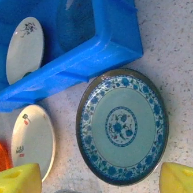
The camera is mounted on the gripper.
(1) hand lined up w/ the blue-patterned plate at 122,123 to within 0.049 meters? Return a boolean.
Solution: False
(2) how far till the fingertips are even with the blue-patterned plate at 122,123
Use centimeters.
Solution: The blue-patterned plate at 122,123 is 18.5 centimeters ahead.
